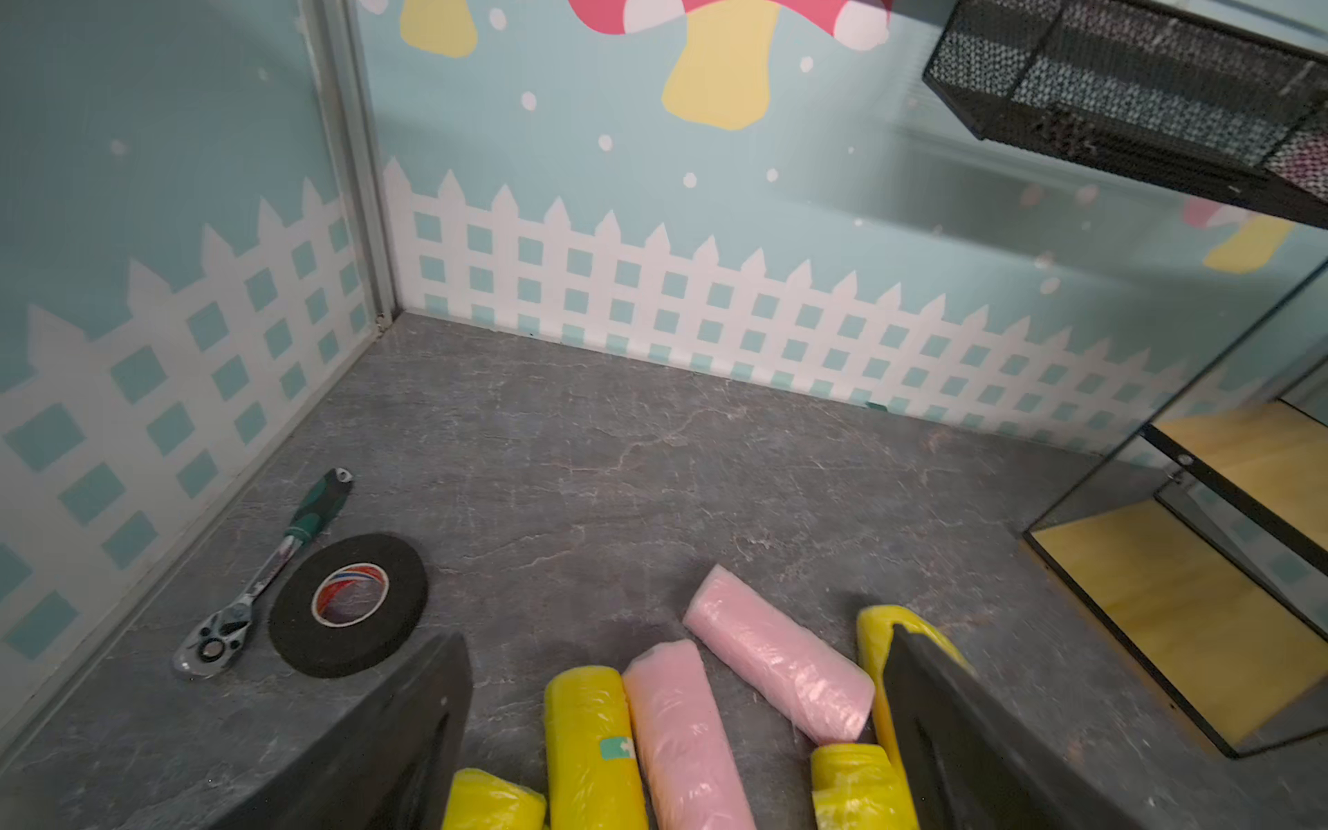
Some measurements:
range the black tape roll at (334,647) to the glossy yellow roll at (860,797): 0.331 meters
the pink roll at (809,681) grasp width: 0.052 meters
